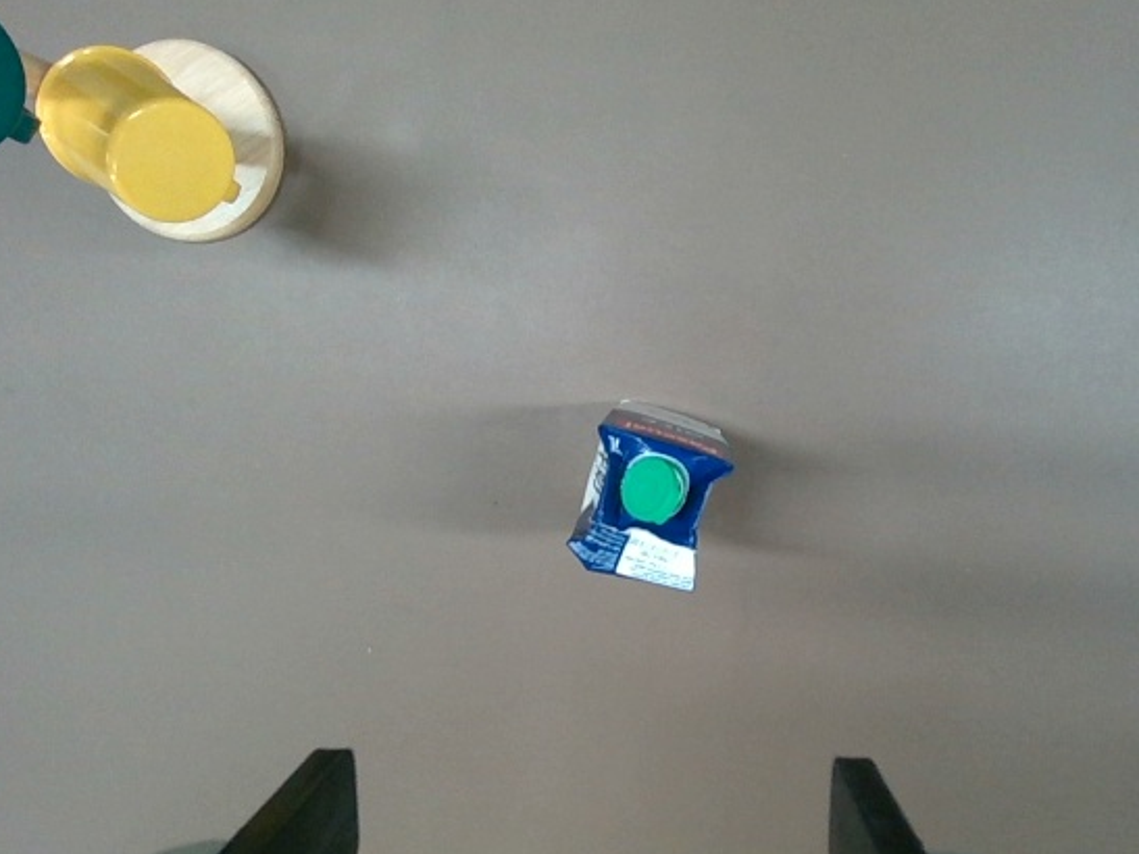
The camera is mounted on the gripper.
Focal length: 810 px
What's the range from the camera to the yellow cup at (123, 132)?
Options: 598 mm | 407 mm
407 mm
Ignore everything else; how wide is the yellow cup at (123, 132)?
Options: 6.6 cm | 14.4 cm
6.6 cm
